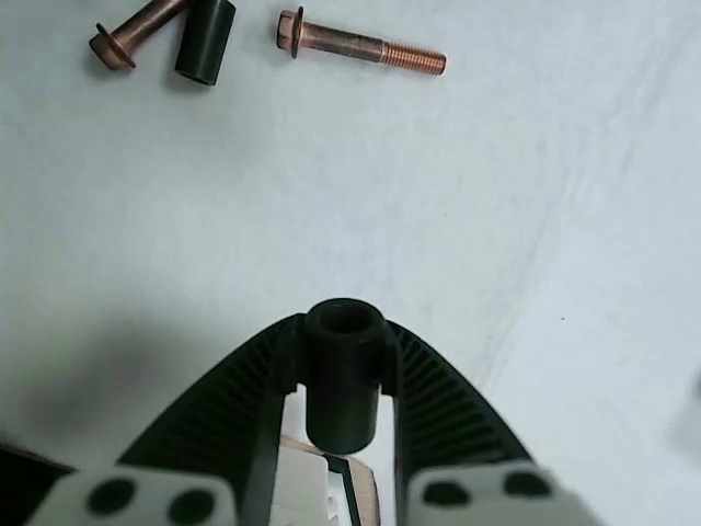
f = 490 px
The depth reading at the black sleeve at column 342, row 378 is 126 millimetres.
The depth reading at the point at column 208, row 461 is 83 millimetres.
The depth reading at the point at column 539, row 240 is 239 millimetres.
